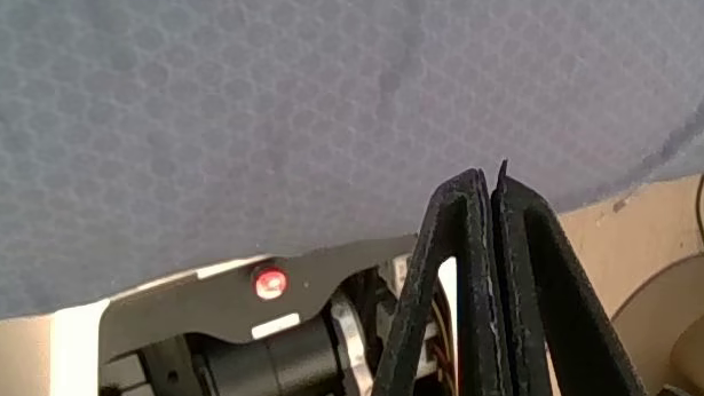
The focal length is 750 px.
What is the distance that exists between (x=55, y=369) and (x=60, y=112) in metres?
0.450

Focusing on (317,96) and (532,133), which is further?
(532,133)

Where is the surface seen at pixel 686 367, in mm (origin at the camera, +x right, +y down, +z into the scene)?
(605, 308, 1281)

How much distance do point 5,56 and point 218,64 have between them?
0.154ft

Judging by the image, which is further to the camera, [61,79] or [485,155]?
[485,155]

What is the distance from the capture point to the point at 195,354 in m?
0.725

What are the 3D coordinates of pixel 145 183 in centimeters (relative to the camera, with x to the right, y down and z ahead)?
(-5.4, -0.4, 20.3)

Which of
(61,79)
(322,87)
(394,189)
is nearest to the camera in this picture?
(61,79)

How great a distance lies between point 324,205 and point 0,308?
0.331ft

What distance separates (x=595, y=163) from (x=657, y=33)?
56 millimetres

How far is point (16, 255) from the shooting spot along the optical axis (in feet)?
0.692

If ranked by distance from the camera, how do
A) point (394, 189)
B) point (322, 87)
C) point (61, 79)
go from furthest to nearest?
point (394, 189) > point (322, 87) > point (61, 79)

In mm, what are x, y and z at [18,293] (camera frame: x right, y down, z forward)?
(-97, 28, 227)

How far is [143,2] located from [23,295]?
104mm

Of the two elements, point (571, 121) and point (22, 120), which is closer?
point (22, 120)

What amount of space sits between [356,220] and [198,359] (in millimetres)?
505

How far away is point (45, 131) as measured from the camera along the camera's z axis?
0.182 meters

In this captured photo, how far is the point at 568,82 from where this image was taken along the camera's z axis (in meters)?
0.244

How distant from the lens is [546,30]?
0.742ft

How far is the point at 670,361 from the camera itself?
131.1 cm

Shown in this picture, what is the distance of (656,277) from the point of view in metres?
1.214

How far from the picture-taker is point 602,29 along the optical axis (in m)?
0.235

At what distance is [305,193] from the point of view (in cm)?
23.0
